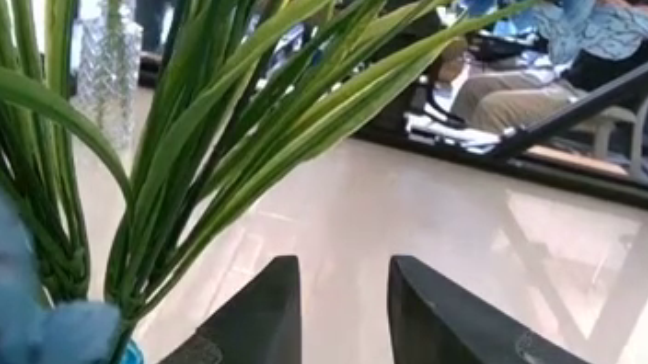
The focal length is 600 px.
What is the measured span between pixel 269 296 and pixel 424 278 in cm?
2.6

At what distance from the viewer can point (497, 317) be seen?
81mm

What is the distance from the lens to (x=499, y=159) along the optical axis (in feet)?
2.479

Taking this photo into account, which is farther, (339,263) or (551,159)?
(551,159)

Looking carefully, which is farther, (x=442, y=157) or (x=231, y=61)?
(x=442, y=157)

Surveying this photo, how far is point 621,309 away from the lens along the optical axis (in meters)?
0.507

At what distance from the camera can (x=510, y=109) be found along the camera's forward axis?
76.1 cm

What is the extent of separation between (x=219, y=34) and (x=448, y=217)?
0.505m

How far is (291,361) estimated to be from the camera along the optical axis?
3.31 inches

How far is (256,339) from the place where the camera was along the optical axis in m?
0.072

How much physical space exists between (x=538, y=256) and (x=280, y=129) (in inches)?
18.87

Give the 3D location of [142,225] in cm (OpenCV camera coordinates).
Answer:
(-4.5, 1.1, 14.4)

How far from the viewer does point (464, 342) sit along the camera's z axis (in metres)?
0.072

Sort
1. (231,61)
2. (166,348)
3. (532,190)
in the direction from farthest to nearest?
(532,190) → (166,348) → (231,61)

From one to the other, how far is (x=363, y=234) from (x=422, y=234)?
0.061m

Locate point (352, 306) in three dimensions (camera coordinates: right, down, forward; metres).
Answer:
(0.020, 0.091, 0.438)

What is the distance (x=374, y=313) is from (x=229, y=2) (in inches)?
13.39

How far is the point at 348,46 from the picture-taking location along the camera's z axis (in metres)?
0.144

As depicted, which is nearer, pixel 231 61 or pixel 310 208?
pixel 231 61

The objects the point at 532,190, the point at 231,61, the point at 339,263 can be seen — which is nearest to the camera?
the point at 231,61

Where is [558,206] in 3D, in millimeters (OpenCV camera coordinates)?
(267, 28, 697)

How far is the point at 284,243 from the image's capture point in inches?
19.56

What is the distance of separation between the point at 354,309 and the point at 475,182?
333 millimetres
